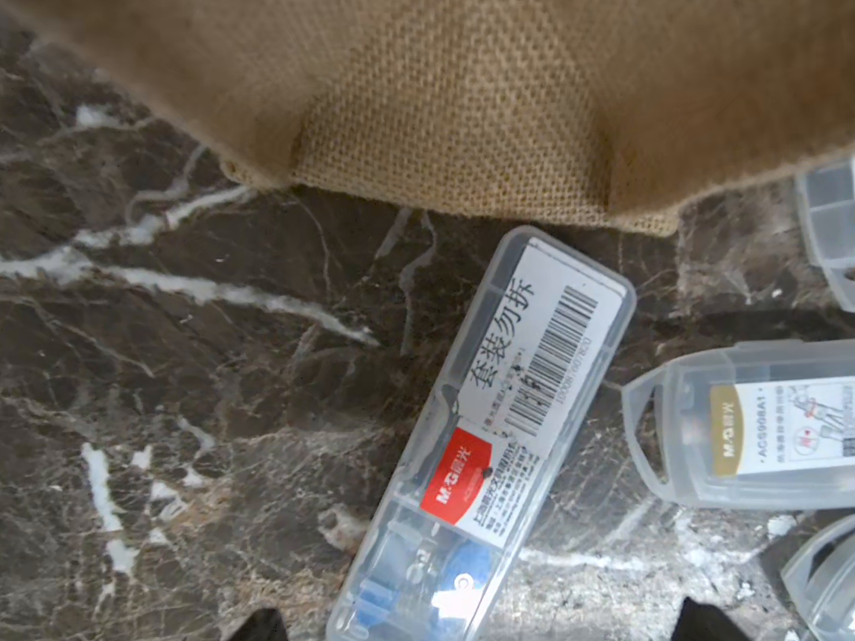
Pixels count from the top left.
- Which side of the marble would you tap to send it toward the middle of the picture, right or left?
- left
- If only the left half of the picture were blacked out, would the marble be mostly blacked out too?
- yes
